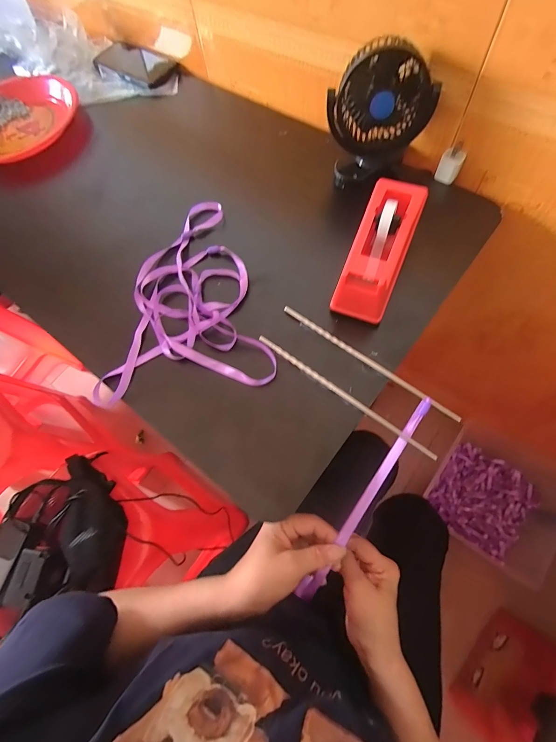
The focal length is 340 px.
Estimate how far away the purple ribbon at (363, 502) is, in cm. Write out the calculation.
Edges: (432, 400), (301, 598)
Actual size ≈ 24.9 cm
Apparent size = √((432 - 301)² + (598 - 400)²) = 237 px
Distance = focal length × actual size / apparent size = 340 × 24.9 / 237 = 35.7 cm
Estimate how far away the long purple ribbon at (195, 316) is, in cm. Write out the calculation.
Edges: (217, 202), (95, 404)
Actual size ≈ 29.3 cm
Apparent size = √((217 - 95)² + (404 - 202)²) = 236 px
Distance = focal length × actual size / apparent size = 340 × 29.3 / 236 = 42.2 cm
